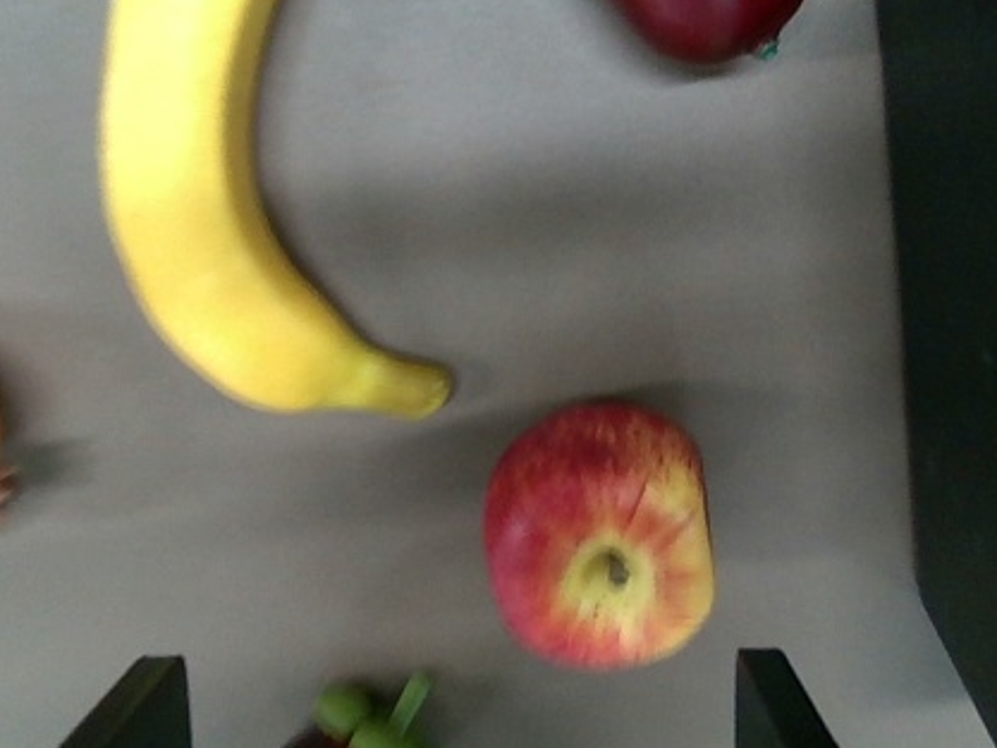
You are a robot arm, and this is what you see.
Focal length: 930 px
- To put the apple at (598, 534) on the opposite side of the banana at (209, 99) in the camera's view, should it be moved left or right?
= left
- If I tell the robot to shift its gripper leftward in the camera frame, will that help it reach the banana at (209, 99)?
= yes
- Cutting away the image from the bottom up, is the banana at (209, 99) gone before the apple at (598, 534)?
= no
